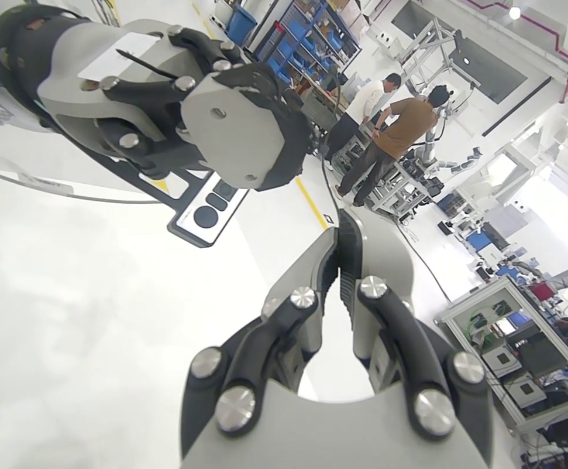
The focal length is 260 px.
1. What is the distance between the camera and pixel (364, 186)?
3469mm.
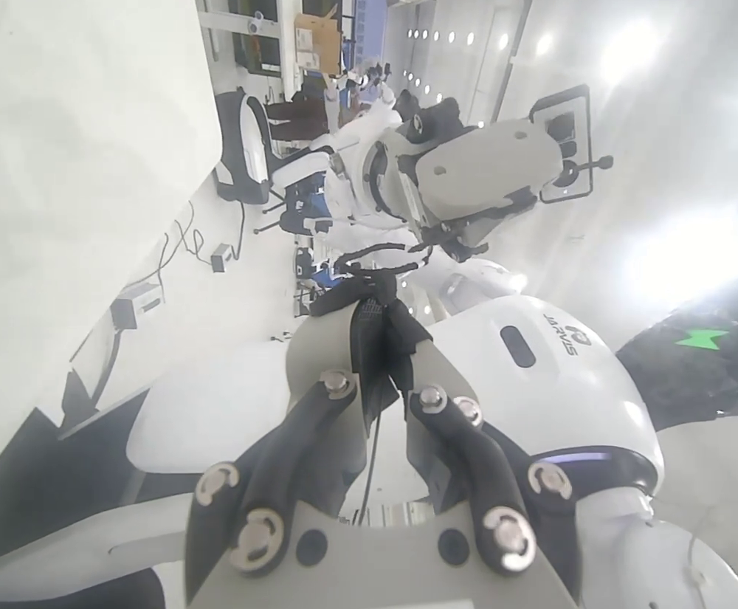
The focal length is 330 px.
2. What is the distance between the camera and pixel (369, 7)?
5266mm.
